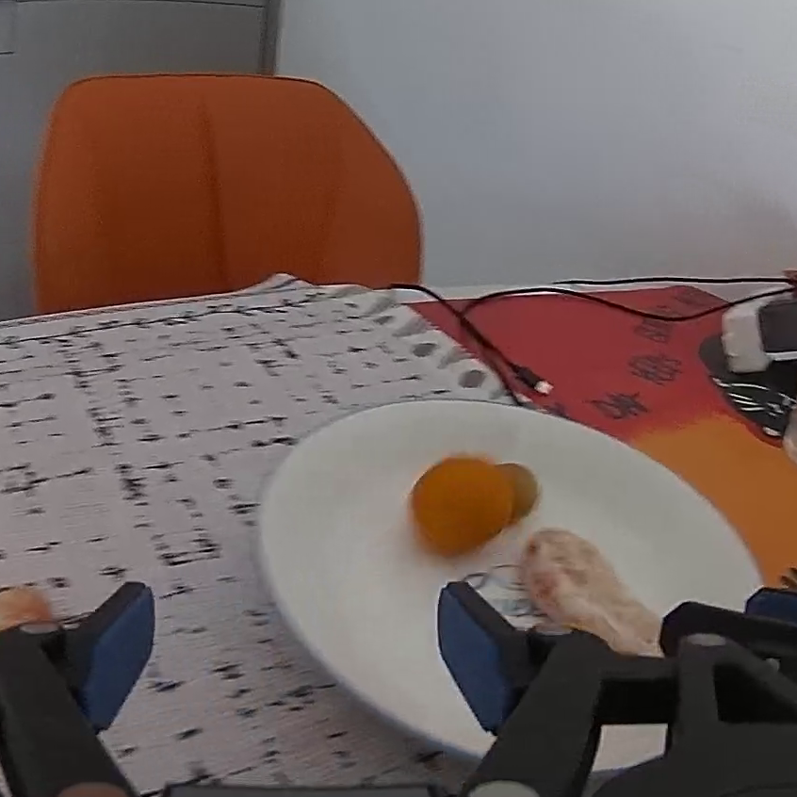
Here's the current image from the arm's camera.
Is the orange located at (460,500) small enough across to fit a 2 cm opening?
no
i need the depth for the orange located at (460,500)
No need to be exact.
28 cm
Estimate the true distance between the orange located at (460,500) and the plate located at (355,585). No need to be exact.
5 cm
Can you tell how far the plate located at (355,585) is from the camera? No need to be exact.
26 cm
